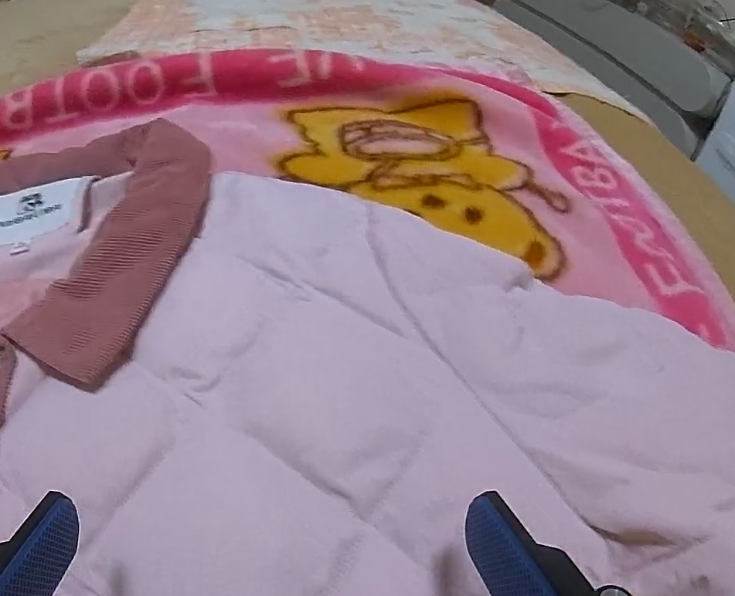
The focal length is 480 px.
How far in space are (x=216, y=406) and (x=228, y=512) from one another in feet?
0.133

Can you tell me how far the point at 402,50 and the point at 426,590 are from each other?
58.8cm

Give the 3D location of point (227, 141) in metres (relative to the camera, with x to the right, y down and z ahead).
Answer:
(-0.100, -0.121, 0.338)

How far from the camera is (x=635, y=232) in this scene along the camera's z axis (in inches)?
13.31

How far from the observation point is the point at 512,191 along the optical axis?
341 mm

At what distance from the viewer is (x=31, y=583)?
0.204ft

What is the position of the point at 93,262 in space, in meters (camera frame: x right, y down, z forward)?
(-0.126, -0.020, 0.197)

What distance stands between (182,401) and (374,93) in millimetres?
329

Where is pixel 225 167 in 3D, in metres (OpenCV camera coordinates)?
(-0.095, -0.094, 0.314)

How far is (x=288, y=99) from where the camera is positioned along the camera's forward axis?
15.23 inches

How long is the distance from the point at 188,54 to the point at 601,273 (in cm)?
38.0

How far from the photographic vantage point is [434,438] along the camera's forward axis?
0.160 m

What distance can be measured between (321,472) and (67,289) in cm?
14.2

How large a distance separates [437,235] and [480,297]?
0.048 m

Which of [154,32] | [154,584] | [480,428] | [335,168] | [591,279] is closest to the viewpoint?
[154,584]

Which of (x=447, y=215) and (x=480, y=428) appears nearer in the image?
(x=480, y=428)

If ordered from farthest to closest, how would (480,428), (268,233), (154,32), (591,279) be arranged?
(154,32), (591,279), (268,233), (480,428)

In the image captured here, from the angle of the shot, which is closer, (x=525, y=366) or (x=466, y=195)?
(x=525, y=366)

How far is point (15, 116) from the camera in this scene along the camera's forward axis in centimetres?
32.1

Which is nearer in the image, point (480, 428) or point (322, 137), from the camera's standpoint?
point (480, 428)

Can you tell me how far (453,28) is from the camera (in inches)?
27.24

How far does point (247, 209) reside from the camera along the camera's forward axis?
9.43 inches

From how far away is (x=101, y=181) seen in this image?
0.844 ft
